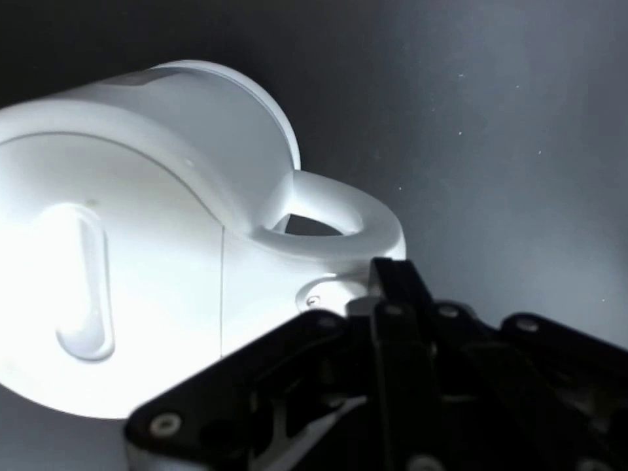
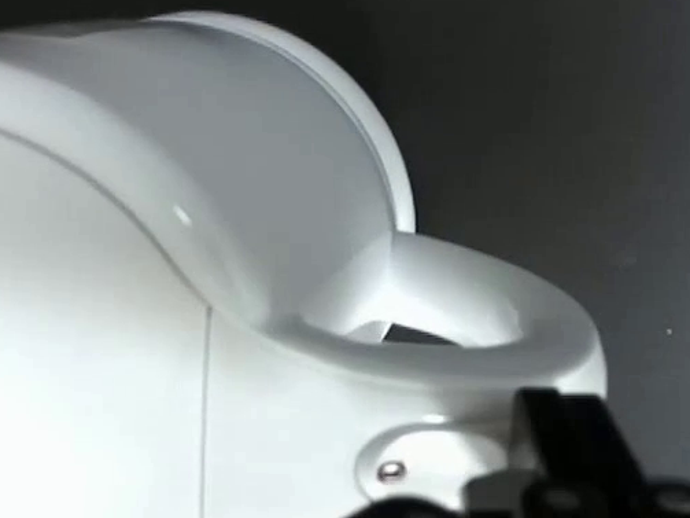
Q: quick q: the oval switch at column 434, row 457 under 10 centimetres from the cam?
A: no
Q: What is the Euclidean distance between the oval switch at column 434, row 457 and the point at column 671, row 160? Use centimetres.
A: 19.0
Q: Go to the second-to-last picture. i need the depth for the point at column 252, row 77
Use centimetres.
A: 31.1
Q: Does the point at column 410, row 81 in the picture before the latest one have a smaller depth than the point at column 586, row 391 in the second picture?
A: no
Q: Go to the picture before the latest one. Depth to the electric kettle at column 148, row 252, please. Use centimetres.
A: 17.0
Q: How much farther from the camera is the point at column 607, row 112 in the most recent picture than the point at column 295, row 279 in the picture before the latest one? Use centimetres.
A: 15.1
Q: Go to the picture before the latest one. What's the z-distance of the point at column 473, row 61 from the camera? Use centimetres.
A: 30.7
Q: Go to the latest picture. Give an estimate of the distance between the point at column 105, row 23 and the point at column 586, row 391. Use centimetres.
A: 21.7
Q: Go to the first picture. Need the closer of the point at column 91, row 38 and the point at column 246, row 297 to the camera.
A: point at column 246, row 297
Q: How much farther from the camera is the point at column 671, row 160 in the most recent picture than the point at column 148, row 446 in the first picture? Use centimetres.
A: 24.3
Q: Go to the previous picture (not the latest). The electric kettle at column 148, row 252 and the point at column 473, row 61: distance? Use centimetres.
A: 24.1
